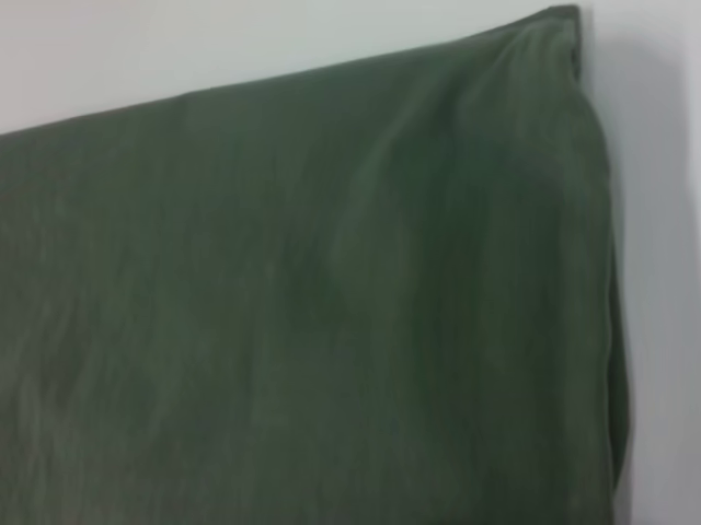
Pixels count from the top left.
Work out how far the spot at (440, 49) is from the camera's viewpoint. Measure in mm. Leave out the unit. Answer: 269
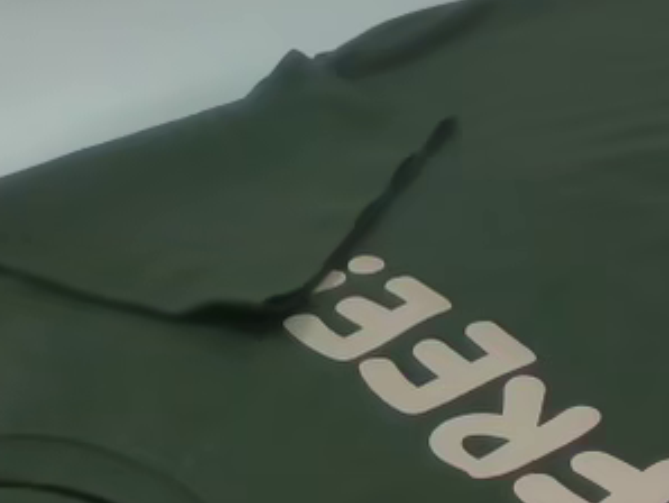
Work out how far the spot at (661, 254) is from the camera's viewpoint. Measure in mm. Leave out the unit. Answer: 493
